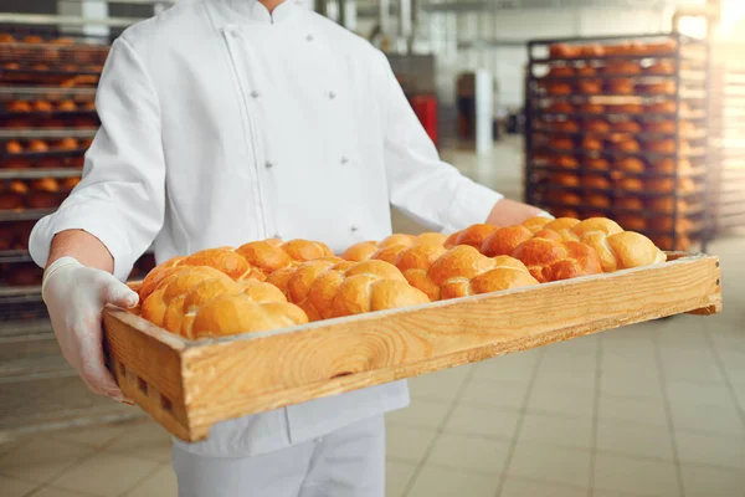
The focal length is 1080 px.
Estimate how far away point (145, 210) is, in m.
1.675
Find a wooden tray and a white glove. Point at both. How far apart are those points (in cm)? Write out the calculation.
Wooden tray: at (386, 343), depth: about 118.4 cm
White glove: at (83, 317), depth: about 126.2 cm
Gap in the image plane: about 35.5 cm
Depth gap = 126.2 - 118.4 = 7.8 cm
Total distance = sqrt(gap in the image plane^2 + depth gap^2) = sqrt(35.5^2 + 7.8^2) = 36.3 cm
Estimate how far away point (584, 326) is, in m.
1.341
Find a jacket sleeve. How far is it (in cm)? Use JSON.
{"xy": [116, 169], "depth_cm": 163.0}
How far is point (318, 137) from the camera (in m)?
1.849
